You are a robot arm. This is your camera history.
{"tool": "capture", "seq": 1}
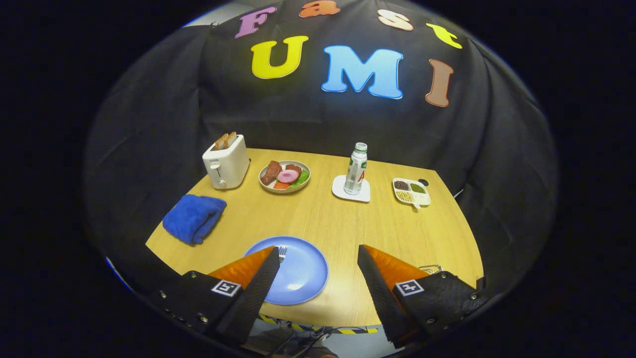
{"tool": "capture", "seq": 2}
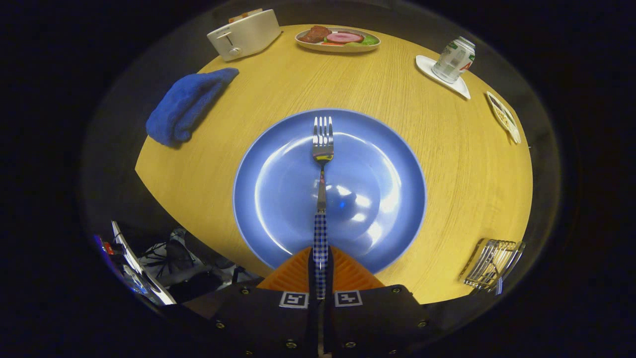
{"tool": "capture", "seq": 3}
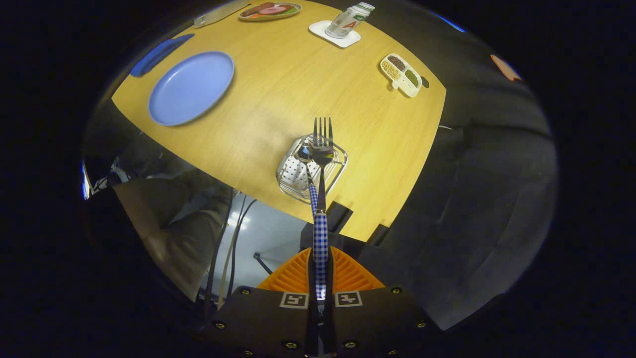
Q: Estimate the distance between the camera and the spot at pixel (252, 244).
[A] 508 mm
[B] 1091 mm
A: B
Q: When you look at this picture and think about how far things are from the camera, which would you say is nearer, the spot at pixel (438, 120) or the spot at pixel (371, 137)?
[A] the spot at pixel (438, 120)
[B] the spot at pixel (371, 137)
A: B
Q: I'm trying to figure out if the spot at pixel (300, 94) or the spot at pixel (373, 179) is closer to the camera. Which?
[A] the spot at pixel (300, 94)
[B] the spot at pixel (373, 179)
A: A
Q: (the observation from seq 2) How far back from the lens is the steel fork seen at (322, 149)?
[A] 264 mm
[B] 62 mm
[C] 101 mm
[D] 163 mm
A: D
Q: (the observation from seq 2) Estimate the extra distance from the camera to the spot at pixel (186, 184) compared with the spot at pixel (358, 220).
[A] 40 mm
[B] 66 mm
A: A
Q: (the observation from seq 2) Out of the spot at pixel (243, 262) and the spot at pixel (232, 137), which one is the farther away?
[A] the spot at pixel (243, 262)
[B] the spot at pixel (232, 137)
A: B
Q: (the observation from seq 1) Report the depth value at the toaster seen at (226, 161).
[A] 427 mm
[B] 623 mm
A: A
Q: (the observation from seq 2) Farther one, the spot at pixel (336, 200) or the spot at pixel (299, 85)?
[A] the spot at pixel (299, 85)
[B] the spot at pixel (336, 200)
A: A
